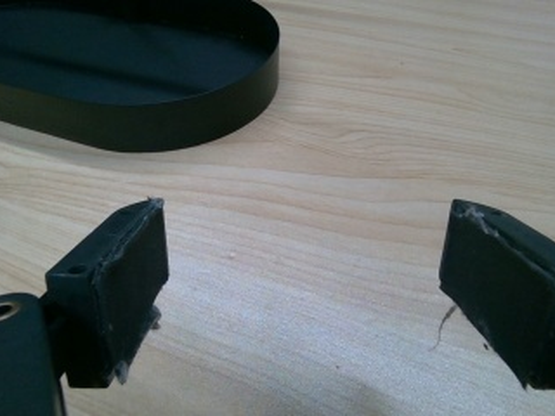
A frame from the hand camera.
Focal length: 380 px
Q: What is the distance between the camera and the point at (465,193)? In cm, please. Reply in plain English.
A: The z-distance from the camera to the point at (465,193) is 18.6cm.
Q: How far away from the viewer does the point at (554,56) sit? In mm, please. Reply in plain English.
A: The camera sees the point at (554,56) at a depth of 286mm.
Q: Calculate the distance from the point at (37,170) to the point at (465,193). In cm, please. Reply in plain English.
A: The vector from the point at (37,170) to the point at (465,193) has a length of 21.6cm.
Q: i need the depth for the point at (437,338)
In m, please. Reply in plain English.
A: The depth of the point at (437,338) is 0.137m.
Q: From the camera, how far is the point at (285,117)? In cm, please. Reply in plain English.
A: The estimated depth of the point at (285,117) from the camera is 22.5cm.
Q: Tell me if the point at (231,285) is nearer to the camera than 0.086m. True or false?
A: false
